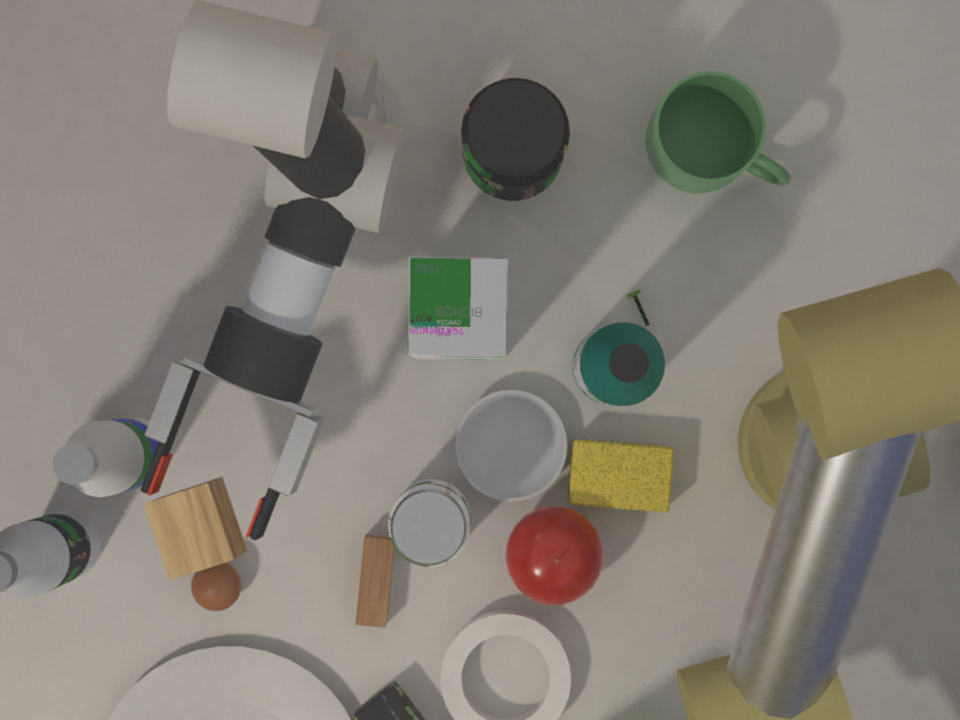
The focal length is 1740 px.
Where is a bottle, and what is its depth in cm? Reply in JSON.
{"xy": [106, 456], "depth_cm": 132.4}
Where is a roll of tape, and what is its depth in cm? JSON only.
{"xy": [505, 627], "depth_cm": 148.4}
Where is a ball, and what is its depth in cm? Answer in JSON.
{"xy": [216, 587], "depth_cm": 146.6}
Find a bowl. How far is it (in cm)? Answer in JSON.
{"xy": [511, 445], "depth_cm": 150.7}
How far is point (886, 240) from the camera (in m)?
1.513
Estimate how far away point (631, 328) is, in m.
1.369
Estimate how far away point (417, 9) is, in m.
1.517
